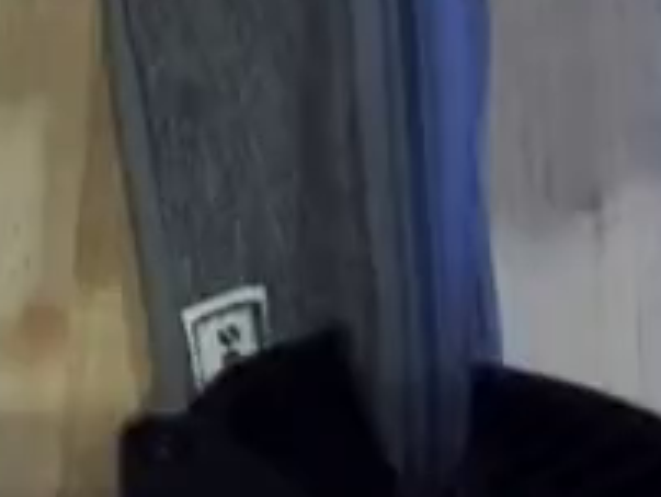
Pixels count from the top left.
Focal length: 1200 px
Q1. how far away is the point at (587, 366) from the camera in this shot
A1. Approx. 28.5 cm.

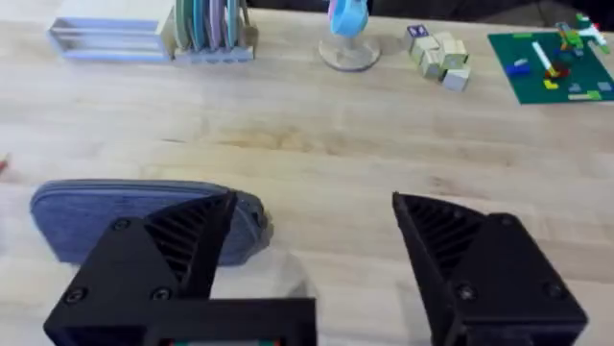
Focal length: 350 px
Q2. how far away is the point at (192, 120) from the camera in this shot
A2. Approx. 51.2 cm.

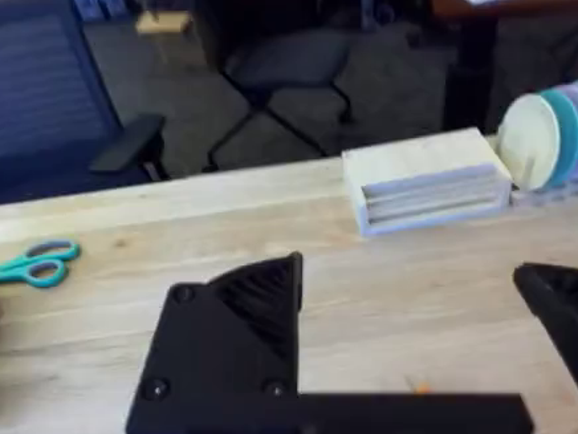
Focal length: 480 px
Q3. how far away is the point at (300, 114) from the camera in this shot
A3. Approx. 238.4 cm.

